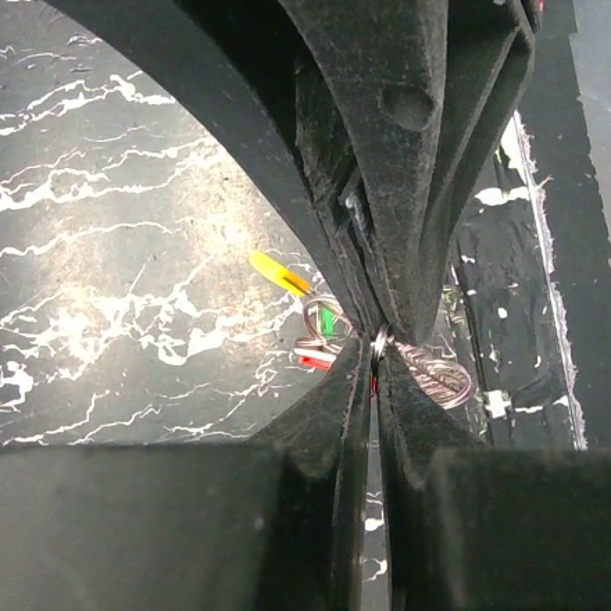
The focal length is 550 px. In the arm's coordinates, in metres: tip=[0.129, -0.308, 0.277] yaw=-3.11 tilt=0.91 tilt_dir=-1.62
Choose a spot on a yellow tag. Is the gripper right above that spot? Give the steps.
Yellow tag: at (268, 267)
Where the gripper would land: (340, 322)
Gap right in the image ≈ -0.054 m
Gap up in the image ≈ 0.041 m
Image right, in the arm's axes = (cos(yaw), sin(yaw)) = (cos(-3.11), sin(-3.11)) = (-1.000, -0.032)
Image up, in the arm's axes = (-sin(yaw), cos(yaw)) = (0.032, -1.000)
Move = gap right × image right + gap up × image up = -0.054 × (-1.000, -0.032) + 0.041 × (0.032, -1.000) = (0.055, -0.039) m
Goal = tip + move = (0.129, -0.308) + (0.055, -0.039) = (0.184, -0.347) m
Length of the move = √(0.055² + (-0.039)²) = 0.067 m
Lined up (within 0.02 m)? 0.067 ≥ 0.02, so no
